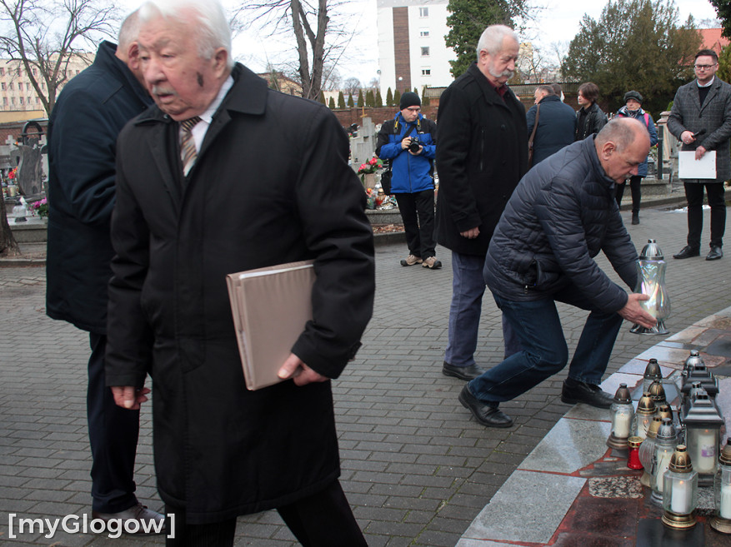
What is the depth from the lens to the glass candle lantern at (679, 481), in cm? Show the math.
Edge pixels: (682, 444), (678, 529)
True span across the view ≈ 31.8 cm
Span in pixels = √((682 − 678)² + (529 − 444)²) = 85 px
Focal length ≈ 750 px
Depth = focal length × true span ÷ span in pixels = 750 × 31.8 ÷ 85 = 280.6 cm
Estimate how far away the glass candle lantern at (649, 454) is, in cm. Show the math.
Edge pixels: (657, 413), (643, 485)
True span across the view ≈ 31.9 cm
Span in pixels = √((657 − 643)² + (485 − 413)²) = 73 px
Depth = focal length × true span ÷ span in pixels = 750 × 31.9 ÷ 73 = 327.7 cm
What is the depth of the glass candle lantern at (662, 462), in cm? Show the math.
Edge pixels: (671, 420), (651, 500)
True span across the view ≈ 33.8 cm
Span in pixels = √((671 − 651)² + (500 − 420)²) = 82 px
Depth = focal length × true span ÷ span in pixels = 750 × 33.8 ÷ 82 = 309.1 cm
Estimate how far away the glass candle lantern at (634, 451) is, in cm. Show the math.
Edge pixels: (635, 436), (634, 469)
True span across the view ≈ 15.4 cm
Span in pixels = √((635 − 634)² + (469 − 436)²) = 33 px
Depth = focal length × true span ÷ span in pixels = 750 × 15.4 ÷ 33 = 350.0 cm
